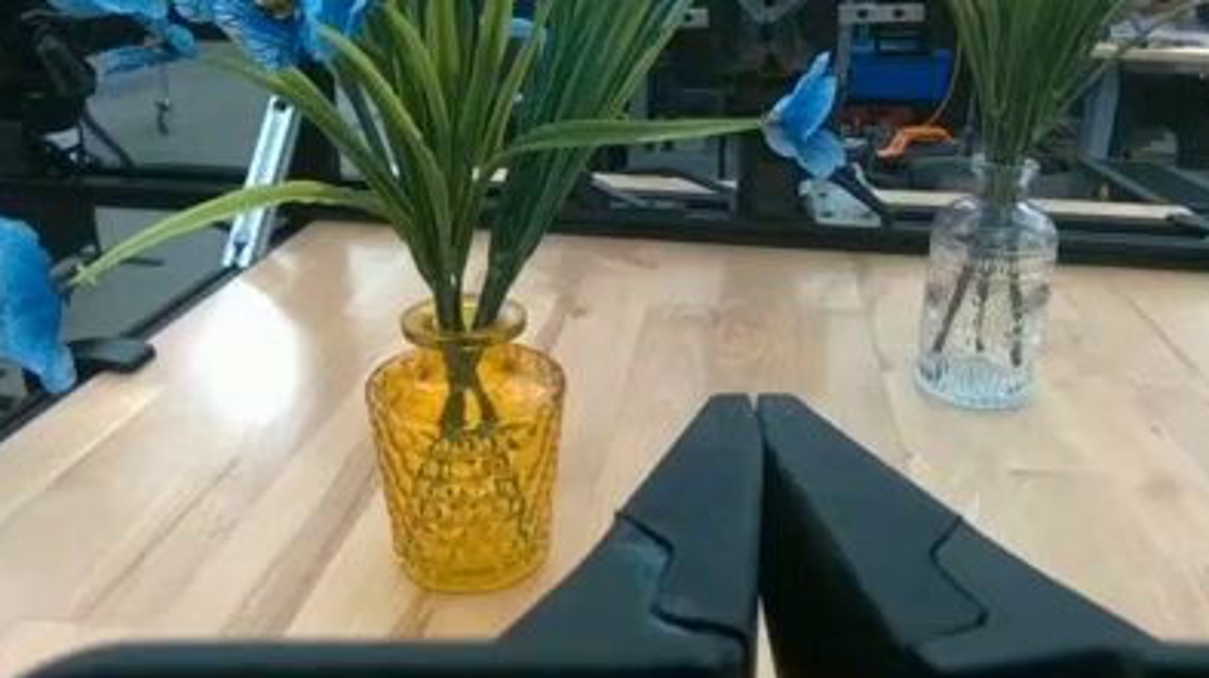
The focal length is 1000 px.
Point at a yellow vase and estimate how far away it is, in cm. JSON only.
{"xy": [464, 397], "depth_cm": 34.6}
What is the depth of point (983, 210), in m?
0.50
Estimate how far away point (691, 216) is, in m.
0.76
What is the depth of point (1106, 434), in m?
0.50
